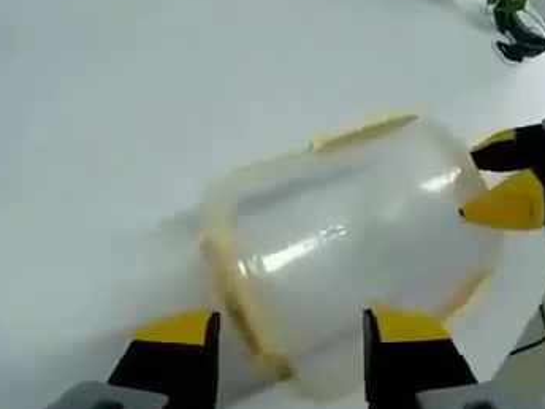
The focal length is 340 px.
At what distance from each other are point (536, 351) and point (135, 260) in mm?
2068

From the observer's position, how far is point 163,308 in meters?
0.174

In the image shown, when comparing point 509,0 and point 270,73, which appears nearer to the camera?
point 270,73

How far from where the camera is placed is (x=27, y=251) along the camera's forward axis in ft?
0.499

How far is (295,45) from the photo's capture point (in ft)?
0.908

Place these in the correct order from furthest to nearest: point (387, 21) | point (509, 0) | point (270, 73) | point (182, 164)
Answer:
point (509, 0), point (387, 21), point (270, 73), point (182, 164)

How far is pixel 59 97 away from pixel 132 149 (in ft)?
0.221

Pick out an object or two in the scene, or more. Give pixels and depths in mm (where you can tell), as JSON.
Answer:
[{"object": "broad white round tabletop", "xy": [45, 73], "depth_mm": 184}, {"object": "yellow latch strip", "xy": [366, 130]}, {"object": "table", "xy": [441, 89], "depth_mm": 343}]

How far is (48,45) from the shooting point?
0.189 metres

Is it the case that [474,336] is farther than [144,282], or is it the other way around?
[474,336]

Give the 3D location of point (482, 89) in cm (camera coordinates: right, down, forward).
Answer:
(29.9, -15.7, 39.0)

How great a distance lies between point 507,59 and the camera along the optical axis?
1.617 feet

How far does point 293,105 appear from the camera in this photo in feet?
0.826

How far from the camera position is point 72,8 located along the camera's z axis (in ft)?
0.672

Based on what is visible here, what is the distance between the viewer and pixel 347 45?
30.4 cm

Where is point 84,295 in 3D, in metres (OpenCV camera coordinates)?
(-0.103, 0.053, 0.159)

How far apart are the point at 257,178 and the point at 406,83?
0.692 feet

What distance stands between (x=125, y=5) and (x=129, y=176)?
0.506ft
